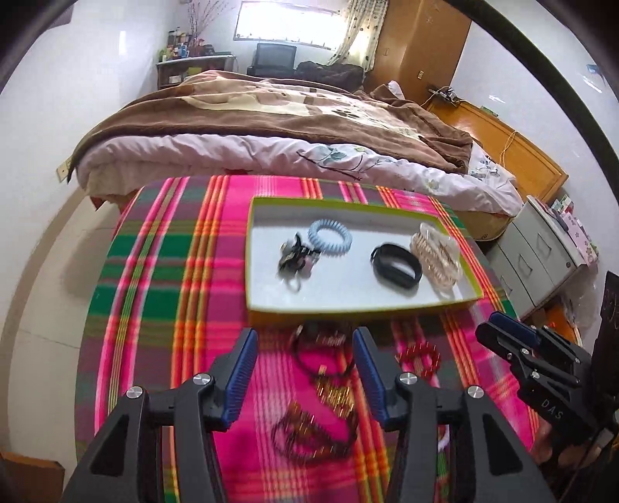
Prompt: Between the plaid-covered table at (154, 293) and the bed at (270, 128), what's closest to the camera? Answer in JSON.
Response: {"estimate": "plaid-covered table"}

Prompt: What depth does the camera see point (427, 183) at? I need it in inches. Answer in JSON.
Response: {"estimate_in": 26.8}

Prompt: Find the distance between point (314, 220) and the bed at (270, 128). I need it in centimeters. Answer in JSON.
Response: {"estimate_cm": 47.2}

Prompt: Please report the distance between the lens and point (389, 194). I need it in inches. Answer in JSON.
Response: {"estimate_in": 15.7}

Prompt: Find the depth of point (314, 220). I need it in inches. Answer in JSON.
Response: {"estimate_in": 11.8}

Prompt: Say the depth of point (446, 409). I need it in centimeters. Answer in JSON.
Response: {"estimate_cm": 6.2}

